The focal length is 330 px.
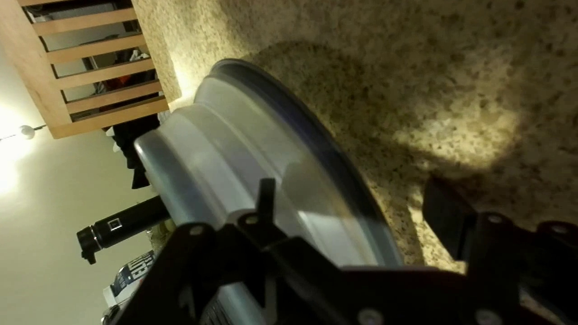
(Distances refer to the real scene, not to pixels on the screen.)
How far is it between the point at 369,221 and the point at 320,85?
0.299 ft

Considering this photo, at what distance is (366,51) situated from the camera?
0.166 m

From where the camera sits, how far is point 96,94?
0.966 metres

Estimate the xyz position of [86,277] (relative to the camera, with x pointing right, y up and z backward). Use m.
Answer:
(-0.985, -0.553, -1.596)

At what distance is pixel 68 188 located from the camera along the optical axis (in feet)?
6.966

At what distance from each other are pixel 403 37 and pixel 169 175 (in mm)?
129

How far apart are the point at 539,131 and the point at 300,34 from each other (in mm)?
133

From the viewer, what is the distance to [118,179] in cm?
219.6

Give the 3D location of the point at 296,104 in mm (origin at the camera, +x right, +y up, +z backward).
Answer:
(3, 30, -167)

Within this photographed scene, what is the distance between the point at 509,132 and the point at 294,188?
92 millimetres

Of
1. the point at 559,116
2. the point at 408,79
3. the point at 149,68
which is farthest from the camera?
the point at 149,68

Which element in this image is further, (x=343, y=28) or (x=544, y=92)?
(x=343, y=28)

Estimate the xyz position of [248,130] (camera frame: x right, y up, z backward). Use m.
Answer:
(-0.022, 0.017, -0.169)

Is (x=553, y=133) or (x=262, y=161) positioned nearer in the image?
(x=553, y=133)

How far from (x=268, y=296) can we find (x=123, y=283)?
1193 millimetres

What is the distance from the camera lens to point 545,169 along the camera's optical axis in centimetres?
12.5

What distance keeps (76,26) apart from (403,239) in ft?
2.974

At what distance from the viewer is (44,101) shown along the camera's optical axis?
0.837m

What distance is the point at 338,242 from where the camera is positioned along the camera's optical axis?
6.21 inches

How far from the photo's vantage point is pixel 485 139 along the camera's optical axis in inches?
5.40

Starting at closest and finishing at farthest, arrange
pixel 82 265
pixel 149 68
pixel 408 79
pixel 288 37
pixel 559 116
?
pixel 559 116 < pixel 408 79 < pixel 288 37 < pixel 149 68 < pixel 82 265

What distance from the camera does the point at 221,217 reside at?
0.156m
